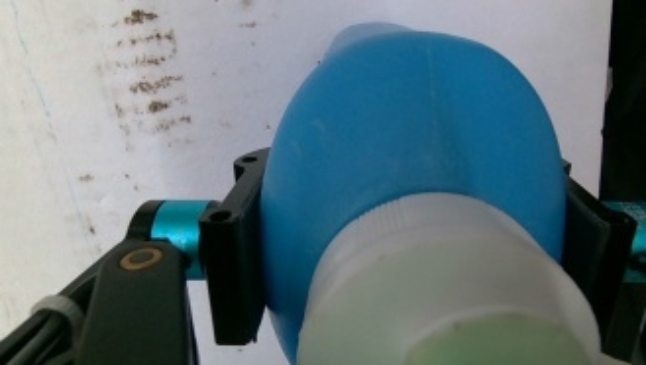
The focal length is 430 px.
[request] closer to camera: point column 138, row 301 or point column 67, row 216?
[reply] point column 138, row 301
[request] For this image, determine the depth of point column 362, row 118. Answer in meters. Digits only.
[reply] 0.078
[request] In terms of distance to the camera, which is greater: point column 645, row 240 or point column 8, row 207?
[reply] point column 8, row 207
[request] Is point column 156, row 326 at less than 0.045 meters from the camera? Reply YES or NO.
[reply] NO
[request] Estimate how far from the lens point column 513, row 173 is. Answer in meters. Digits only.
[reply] 0.077
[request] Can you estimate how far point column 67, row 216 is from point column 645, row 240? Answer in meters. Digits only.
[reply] 0.278
